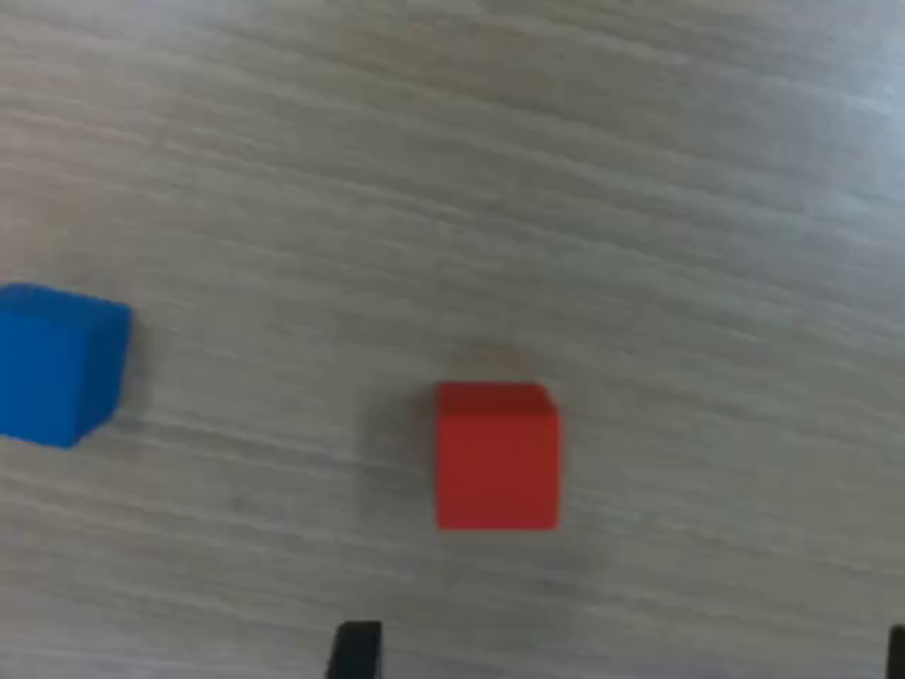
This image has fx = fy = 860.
### What depth would a depth sensor at the camera report for the red cube? Roughly is fine.
7 in

### Determine whether the red cube is wider than 2 in. Answer yes or no.
No

